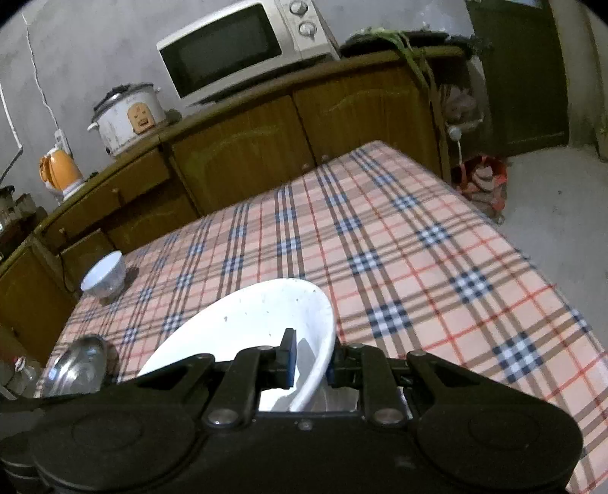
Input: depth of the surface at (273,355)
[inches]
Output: 3.9
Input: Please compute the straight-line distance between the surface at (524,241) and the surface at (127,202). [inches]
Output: 55.8
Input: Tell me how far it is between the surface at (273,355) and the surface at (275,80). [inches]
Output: 29.5
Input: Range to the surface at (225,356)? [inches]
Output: 7.6
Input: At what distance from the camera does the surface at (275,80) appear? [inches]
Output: 24.9
